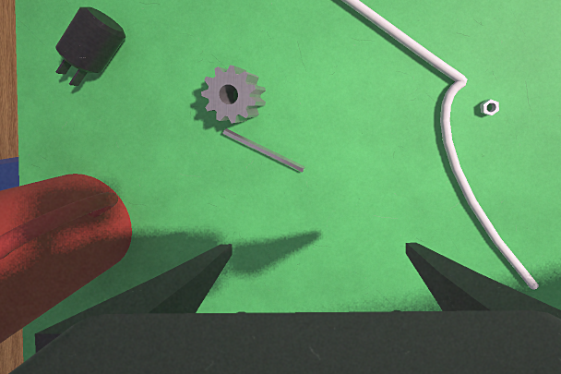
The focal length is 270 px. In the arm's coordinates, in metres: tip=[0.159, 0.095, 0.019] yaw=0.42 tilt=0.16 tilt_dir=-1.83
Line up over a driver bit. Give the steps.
Driver bit: at (264, 150)
Spot straight below the gripper: (327, 203)
Error right in the picture ≈ -0.048 m
Error up in the picture ≈ 0.042 m
Picture right, in the arm's axes = (cos(yaw), sin(yaw)) = (cos(0.42), sin(0.42)) = (0.913, 0.408)
Picture up, in the arm's axes = (-sin(yaw), cos(yaw)) = (-0.408, 0.913)
Move = error right · picture right + error up · picture up = -0.048 · (0.913, 0.408) + 0.042 · (-0.408, 0.913) = (-0.061, 0.019) m
Goal = tip + move = (0.159, 0.095) + (-0.061, 0.019) = (0.098, 0.114) m
Length of the move = √((-0.061)² + 0.019²) = 0.064 m
Lined up before the move (within 0.02 m)? 0.064 ≥ 0.02, so no
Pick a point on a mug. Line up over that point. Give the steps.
Mug: at (52, 253)
Spot straight below the gripper: (327, 203)
Error right in the picture ≈ -0.170 m
Error up in the picture ≈ -0.016 m
Picture right, in the arm's axes = (cos(yaw), sin(yaw)) = (cos(0.42), sin(0.42)) = (0.913, 0.408)
Picture up, in the arm's axes = (-sin(yaw), cos(yaw)) = (-0.408, 0.913)
Move = error right · picture right + error up · picture up = -0.170 · (0.913, 0.408) + (-0.016) · (-0.408, 0.913) = (-0.149, -0.084) m
Goal = tip + move = (0.159, 0.095) + (-0.149, -0.084) = (0.010, 0.011) m
Length of the move = √((-0.149)² + (-0.084)²) = 0.171 m
Lined up before the move (within 0.02 m)? 0.171 ≥ 0.02, so no
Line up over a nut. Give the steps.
Nut: at (494, 107)
Spot straight below the gripper: (327, 203)
Error right in the picture ≈ 0.115 m
Error up in the picture ≈ 0.074 m
Picture right, in the arm's axes = (cos(yaw), sin(yaw)) = (cos(0.42), sin(0.42)) = (0.913, 0.408)
Picture up, in the arm's axes = (-sin(yaw), cos(yaw)) = (-0.408, 0.913)
Move = error right · picture right + error up · picture up = 0.115 · (0.913, 0.408) + 0.074 · (-0.408, 0.913) = (0.075, 0.114) m
Goal = tip + move = (0.159, 0.095) + (0.075, 0.114) = (0.234, 0.209) m
Length of the move = √(0.075² + 0.114²) = 0.136 m
Lined up before the move (within 0.02 m)? 0.136 ≥ 0.02, so no
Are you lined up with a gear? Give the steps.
Gear: at (225, 94)
Spot straight below the gripper: (327, 203)
Error right in the picture ≈ -0.072 m
Error up in the picture ≈ 0.085 m
Picture right, in the arm's axes = (cos(yaw), sin(yaw)) = (cos(0.42), sin(0.42)) = (0.913, 0.408)
Picture up, in the arm's axes = (-sin(yaw), cos(yaw)) = (-0.408, 0.913)
Move = error right · picture right + error up · picture up = -0.072 · (0.913, 0.408) + 0.085 · (-0.408, 0.913) = (-0.100, 0.048) m
Goal = tip + move = (0.159, 0.095) + (-0.100, 0.048) = (0.059, 0.143) m
Length of the move = √((-0.100)² + 0.048²) = 0.111 m
Lined up (within 0.02 m)? 0.111 ≥ 0.02, so no
